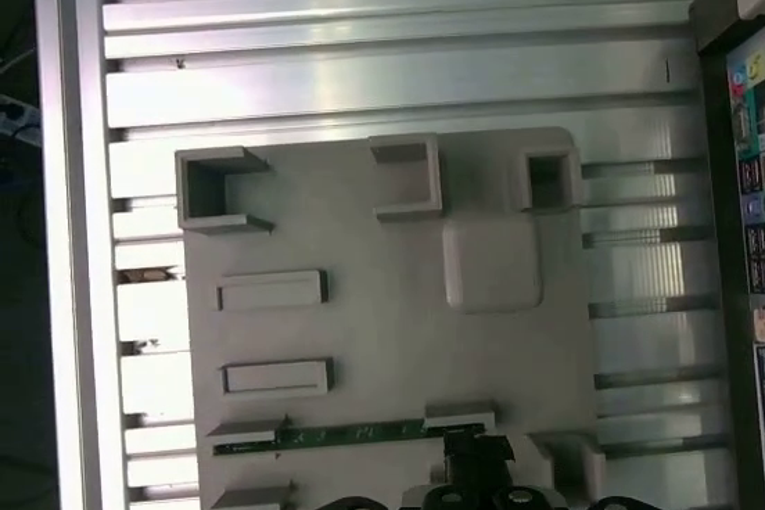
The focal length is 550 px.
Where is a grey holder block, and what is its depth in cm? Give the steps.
Pixel: (204, 171)
Endpoints: (221, 149), (226, 232)
Apparent size = sqrt((226 - 221)**2 + (232 - 149)**2) = 83 px
Real size ~ 4.0 cm
Depth = focal length * real size / apparent size = 550 * 4.0 / 83 = 26.5 cm
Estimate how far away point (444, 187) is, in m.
0.295
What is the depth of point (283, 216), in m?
0.299
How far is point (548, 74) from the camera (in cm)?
31.4
